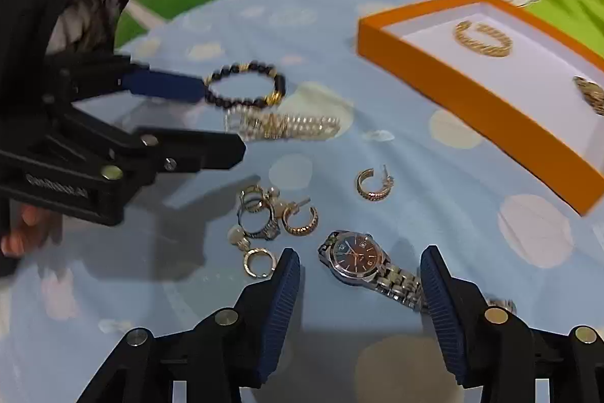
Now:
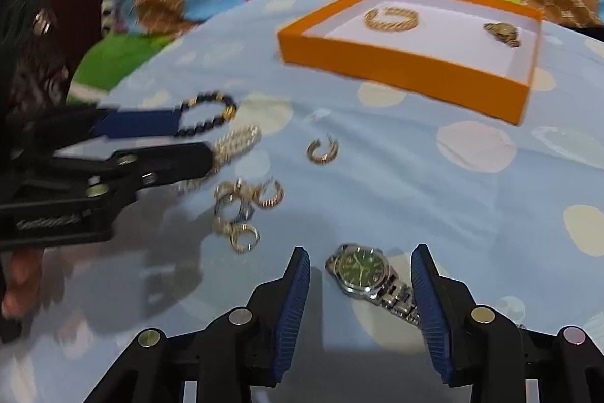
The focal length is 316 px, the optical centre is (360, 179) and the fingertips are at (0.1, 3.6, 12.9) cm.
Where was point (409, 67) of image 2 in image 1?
[489, 110]
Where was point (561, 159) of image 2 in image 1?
out of view
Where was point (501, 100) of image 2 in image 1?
[577, 186]
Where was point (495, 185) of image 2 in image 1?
[540, 284]
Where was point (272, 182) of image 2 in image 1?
[307, 205]
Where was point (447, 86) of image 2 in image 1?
[525, 146]
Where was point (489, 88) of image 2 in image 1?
[569, 168]
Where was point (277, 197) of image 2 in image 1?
[309, 225]
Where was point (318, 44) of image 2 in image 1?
[399, 48]
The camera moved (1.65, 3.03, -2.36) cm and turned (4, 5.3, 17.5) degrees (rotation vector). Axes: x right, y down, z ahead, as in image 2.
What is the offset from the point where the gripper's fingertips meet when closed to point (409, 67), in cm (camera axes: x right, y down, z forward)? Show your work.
In image 1: (489, 110)
Lens distortion: small
With the camera's turn undone = (489, 110) rotated by (-4, -5.3, -17.5) degrees = (433, 105)
Shift in y = 105 − 67 = 38 px
Pixels from centre = 105 − 179 = -74 px
Depth = (focal length × move down − pixels from centre × move ahead) / shift = (316 × 3.03 − (-74) × (-2.36)) / 38 = (957.48 − 174.64) / 38 = 782.84 / 38 = 20.6 cm
Right of the camera ≈ 3.4 cm
Down from the camera ≈ -7.7 cm
Offset = (right, down, depth) − fingertips = (3.4, -7.7, 20.6) − (0.1, 3.6, 12.9) = (3.3, -11.3, 7.7) cm
Between the fingers? no
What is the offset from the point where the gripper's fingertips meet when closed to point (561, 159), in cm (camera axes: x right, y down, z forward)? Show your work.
In image 1: out of view, so can't triangulate
Estimated depth ≈ 16.8 cm
Right of the camera ≈ 12.6 cm
Down from the camera ≈ -1.2 cm
Offset = (right, down, depth) − fingertips = (12.6, -1.2, 16.8) − (0.1, 3.6, 12.9) = (12.5, -4.8, 3.9) cm
Between the fingers? no
